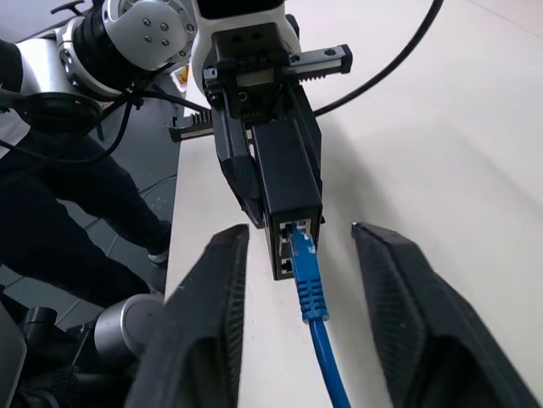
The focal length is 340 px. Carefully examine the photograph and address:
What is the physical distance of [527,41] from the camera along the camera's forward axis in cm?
33.7

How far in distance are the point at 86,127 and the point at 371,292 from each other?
0.964ft

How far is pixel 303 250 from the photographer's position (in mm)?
123

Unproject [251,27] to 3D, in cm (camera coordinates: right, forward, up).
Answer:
(-0.7, 16.9, 8.9)

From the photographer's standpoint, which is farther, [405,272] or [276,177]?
[276,177]

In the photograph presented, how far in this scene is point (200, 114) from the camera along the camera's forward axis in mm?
203

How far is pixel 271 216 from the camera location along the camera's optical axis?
0.385 ft

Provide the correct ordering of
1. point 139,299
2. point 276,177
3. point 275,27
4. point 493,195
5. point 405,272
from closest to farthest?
point 405,272 < point 276,177 < point 275,27 < point 493,195 < point 139,299

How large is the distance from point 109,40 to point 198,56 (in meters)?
0.104

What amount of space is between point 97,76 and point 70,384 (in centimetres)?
27.8

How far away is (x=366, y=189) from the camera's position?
0.861 feet

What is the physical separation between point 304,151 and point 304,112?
0.039 meters

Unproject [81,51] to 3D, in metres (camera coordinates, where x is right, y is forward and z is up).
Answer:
(-0.139, 0.248, 0.114)

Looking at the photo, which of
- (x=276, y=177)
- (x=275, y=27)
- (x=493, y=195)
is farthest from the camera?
(x=493, y=195)

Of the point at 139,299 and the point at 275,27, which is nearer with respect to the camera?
the point at 275,27

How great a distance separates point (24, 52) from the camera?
0.842ft

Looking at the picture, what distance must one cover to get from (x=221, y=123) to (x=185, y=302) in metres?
0.108

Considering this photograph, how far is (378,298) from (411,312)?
0.63 inches

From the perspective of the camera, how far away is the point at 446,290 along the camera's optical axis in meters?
0.065

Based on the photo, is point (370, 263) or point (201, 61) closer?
point (370, 263)

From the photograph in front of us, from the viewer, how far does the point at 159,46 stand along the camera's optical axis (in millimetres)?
240

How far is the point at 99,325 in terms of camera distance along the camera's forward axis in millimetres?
373

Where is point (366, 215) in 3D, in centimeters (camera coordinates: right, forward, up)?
(7.5, 24.7, -0.9)
